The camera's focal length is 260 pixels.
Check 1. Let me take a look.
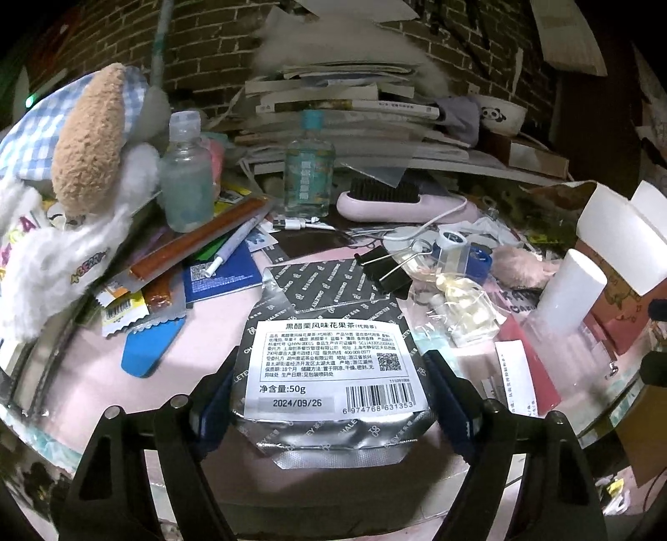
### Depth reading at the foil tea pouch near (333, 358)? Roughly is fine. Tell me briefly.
Close to 10 cm.

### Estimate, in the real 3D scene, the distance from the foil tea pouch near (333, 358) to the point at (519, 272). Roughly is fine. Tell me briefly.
About 19 cm apart.

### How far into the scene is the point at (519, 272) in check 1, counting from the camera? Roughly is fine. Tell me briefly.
18 cm from the camera.

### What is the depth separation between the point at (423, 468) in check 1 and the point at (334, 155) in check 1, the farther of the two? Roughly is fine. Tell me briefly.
18 cm more distance.

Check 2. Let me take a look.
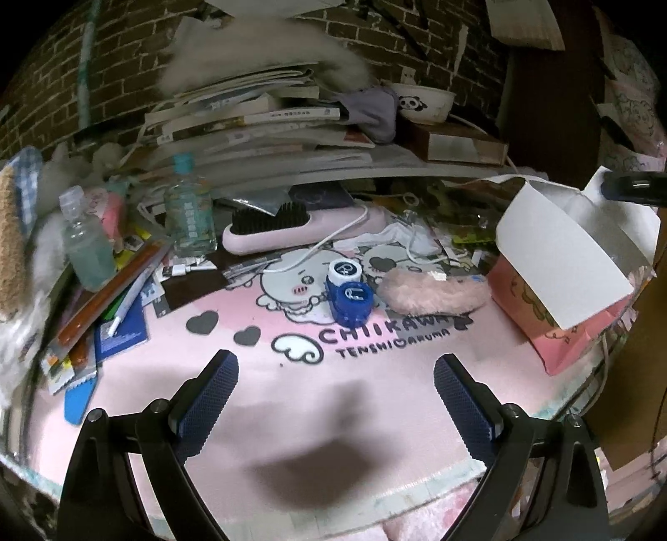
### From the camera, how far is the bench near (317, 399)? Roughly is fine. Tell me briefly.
I'd estimate 16 cm.

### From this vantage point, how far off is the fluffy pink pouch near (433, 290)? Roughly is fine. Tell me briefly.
I'd say 21 cm.

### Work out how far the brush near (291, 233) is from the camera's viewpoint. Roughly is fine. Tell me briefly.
Depth: 26 cm.

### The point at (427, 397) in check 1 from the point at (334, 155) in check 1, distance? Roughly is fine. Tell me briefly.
Approximately 27 cm.

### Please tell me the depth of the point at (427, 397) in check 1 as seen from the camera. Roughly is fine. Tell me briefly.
Estimated at 9 cm.

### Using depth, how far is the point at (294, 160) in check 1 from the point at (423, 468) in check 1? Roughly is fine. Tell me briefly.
That's roughly 26 cm.

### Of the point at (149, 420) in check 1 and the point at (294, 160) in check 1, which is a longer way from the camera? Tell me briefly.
The point at (294, 160) in check 1 lies farther out.

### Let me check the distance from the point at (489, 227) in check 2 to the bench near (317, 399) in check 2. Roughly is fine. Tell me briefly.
Approximately 33 cm.

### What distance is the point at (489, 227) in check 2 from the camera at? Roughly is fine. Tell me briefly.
Somewhere near 32 cm.

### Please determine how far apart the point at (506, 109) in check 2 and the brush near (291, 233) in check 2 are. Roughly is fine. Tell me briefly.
That's roughly 82 cm.

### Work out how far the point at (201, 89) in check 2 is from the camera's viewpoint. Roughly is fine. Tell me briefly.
That's 22 cm.

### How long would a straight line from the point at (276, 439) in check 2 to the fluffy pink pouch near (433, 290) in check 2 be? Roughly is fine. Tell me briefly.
Roughly 17 cm in a straight line.

